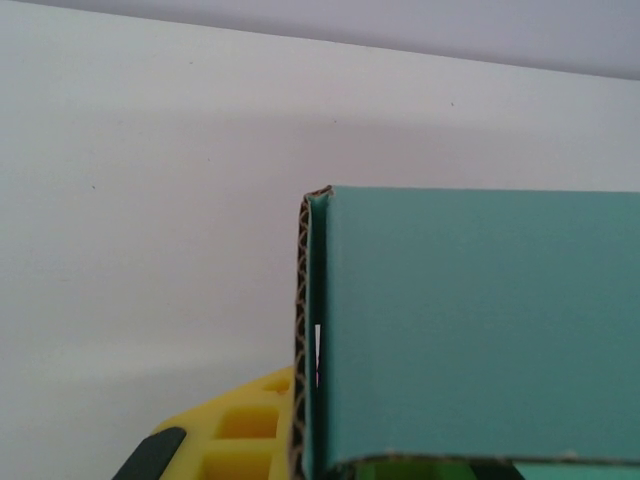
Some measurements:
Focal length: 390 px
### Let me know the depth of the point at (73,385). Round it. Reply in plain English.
The depth of the point at (73,385) is 8in.

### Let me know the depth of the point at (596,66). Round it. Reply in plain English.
The depth of the point at (596,66) is 20in.

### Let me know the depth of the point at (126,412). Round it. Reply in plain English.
The depth of the point at (126,412) is 8in.

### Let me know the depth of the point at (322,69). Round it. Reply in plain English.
The depth of the point at (322,69) is 15in.

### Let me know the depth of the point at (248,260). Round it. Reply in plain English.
The depth of the point at (248,260) is 10in.

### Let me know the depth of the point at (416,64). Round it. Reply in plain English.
The depth of the point at (416,64) is 16in.

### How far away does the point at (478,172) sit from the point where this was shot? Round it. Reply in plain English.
The range from the camera to the point at (478,172) is 14in.

